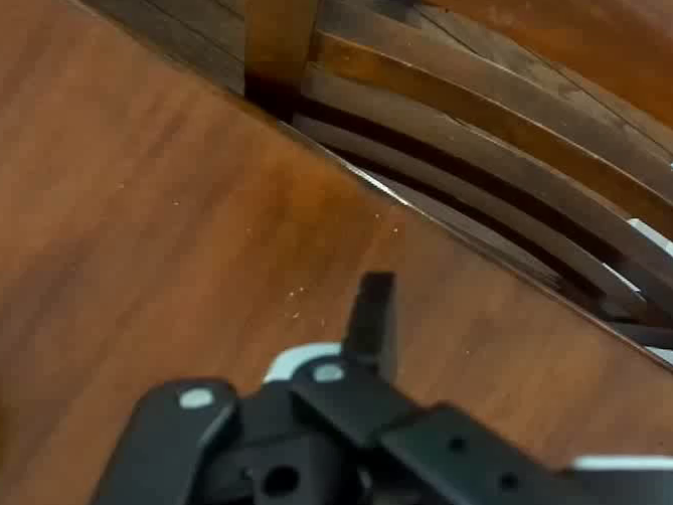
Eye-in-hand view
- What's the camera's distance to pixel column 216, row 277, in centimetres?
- Estimated at 42.7 centimetres.
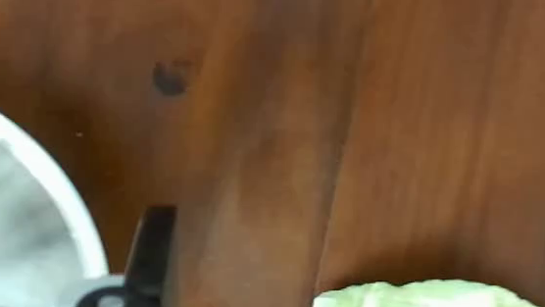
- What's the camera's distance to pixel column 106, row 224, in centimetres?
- Estimated at 39.1 centimetres.
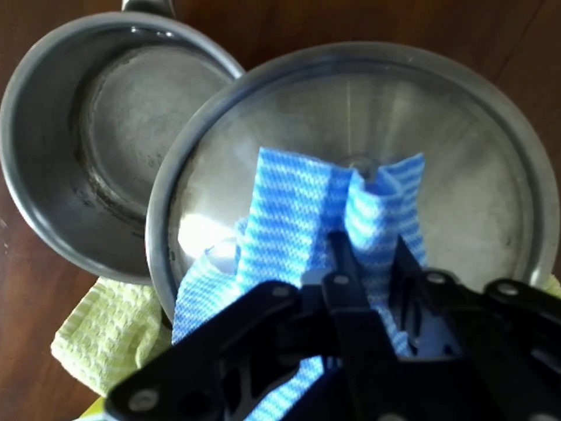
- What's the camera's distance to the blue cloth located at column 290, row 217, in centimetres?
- Estimated at 16.3 centimetres.
